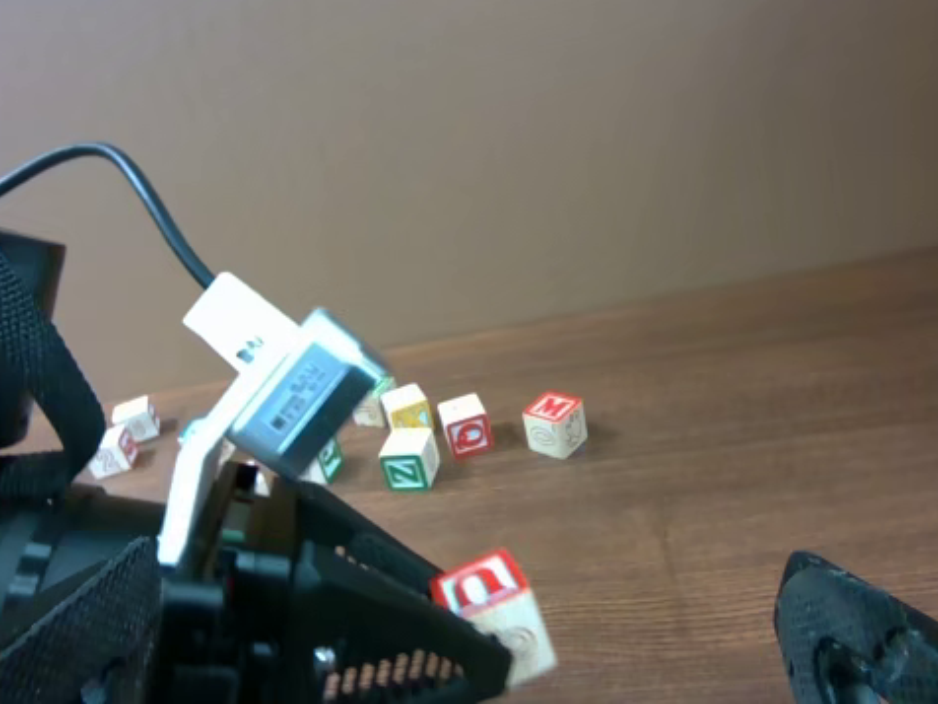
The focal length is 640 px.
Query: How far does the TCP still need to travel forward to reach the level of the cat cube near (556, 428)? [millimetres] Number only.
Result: 288
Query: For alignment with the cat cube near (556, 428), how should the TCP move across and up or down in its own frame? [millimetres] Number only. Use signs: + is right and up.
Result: [56, -151]
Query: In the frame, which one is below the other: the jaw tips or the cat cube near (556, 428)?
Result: the jaw tips
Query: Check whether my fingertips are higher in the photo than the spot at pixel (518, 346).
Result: no
